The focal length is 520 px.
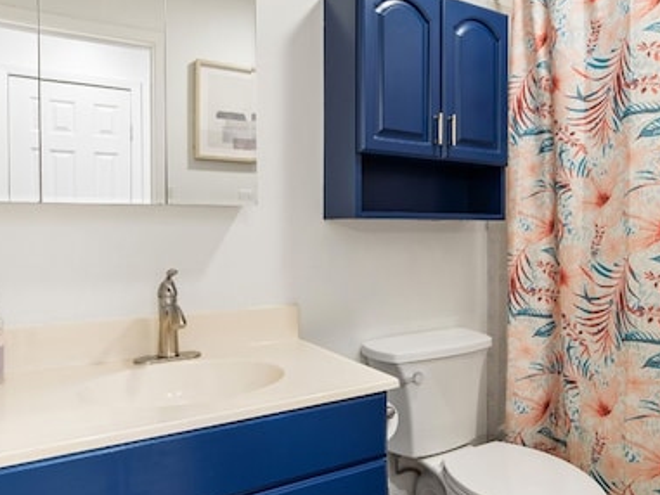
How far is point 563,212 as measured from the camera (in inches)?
63.1

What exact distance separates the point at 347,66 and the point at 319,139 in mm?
238

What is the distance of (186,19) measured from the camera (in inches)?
55.3

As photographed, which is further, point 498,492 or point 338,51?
point 338,51

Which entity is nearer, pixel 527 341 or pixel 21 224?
pixel 21 224

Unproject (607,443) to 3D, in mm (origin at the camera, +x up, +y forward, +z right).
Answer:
(-585, 1492, 828)

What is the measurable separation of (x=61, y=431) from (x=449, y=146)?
1.25m

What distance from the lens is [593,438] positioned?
1527 millimetres

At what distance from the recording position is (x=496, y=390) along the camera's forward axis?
6.47ft

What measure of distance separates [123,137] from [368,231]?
2.55 ft

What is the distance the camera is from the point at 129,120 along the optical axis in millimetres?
1347

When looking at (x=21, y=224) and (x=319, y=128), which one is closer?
(x=21, y=224)

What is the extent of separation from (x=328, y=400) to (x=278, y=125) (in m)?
0.84

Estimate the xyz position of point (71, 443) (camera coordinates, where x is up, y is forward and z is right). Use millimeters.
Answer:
(-308, 864, -401)

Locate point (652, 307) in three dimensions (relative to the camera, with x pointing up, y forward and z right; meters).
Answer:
(-0.16, 1.35, 0.88)

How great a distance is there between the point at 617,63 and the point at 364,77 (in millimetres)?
749

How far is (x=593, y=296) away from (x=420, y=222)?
61cm

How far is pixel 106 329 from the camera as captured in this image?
53.1 inches

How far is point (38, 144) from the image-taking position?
4.16 feet

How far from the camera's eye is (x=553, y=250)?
168 centimetres

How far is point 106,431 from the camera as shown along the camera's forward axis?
90 centimetres
